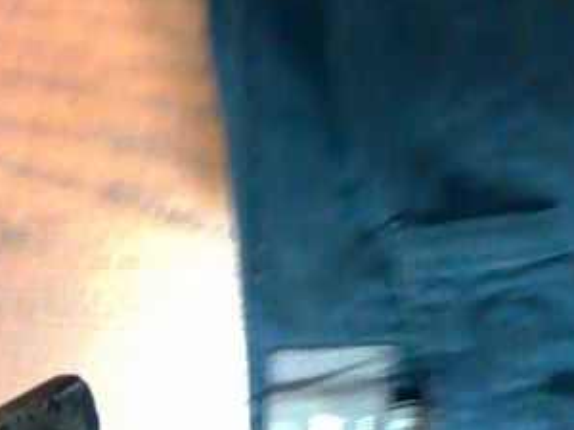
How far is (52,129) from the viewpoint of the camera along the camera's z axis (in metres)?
0.184

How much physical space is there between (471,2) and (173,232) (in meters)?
0.106

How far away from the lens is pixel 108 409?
198 mm

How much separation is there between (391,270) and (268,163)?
0.046 metres

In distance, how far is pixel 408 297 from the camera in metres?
0.178

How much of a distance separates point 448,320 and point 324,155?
60 mm

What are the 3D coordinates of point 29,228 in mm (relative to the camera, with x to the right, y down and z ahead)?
(-71, 3, 189)

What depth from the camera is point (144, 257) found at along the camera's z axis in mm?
188

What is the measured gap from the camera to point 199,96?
17.9 centimetres

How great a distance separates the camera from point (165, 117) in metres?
0.180

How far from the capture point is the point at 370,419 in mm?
186

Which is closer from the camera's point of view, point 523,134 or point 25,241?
point 523,134

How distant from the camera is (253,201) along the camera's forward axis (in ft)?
0.588

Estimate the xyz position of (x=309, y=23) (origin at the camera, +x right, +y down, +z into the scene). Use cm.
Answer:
(0.6, -5.2, 17.0)

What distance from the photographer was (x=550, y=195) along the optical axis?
0.559 feet

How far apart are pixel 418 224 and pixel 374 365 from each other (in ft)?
0.145

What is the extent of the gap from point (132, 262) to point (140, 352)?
27mm

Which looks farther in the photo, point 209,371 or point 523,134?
point 209,371

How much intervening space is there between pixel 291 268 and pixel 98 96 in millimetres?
72

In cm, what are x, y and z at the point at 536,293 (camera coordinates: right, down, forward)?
(7.3, 2.3, 17.4)
